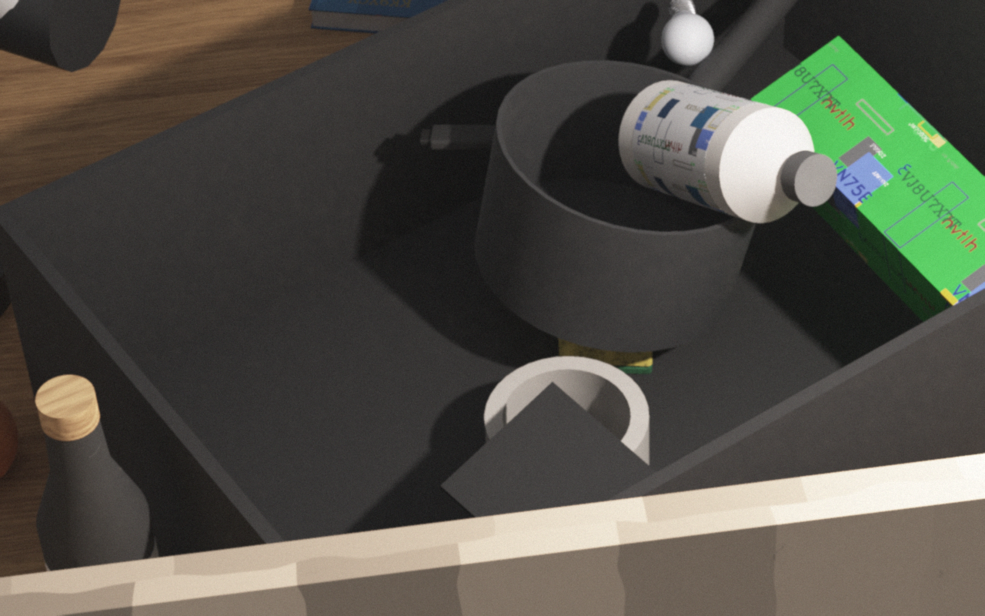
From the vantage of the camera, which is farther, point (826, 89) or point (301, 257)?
point (301, 257)

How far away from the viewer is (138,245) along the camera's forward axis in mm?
1594

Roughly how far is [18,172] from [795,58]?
54.8 centimetres

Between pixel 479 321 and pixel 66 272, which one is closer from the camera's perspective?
pixel 66 272

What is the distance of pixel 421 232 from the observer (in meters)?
1.734

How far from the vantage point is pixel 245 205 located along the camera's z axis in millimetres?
1628

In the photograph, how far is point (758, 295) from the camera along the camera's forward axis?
5.512 ft

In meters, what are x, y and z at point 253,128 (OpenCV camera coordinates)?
(-0.146, -0.109, 1.593)

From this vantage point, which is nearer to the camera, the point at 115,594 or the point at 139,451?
the point at 115,594

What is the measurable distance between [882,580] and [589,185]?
2.564 ft

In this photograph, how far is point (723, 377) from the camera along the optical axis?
1.630 m

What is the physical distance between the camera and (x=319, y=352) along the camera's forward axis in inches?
65.35

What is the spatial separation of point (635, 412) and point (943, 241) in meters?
0.206

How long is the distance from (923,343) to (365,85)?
16.06 inches

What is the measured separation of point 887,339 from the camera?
1648 mm

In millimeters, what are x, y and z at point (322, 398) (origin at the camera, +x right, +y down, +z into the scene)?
(-106, 56, 1631)

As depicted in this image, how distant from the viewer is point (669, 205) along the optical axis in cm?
169.4
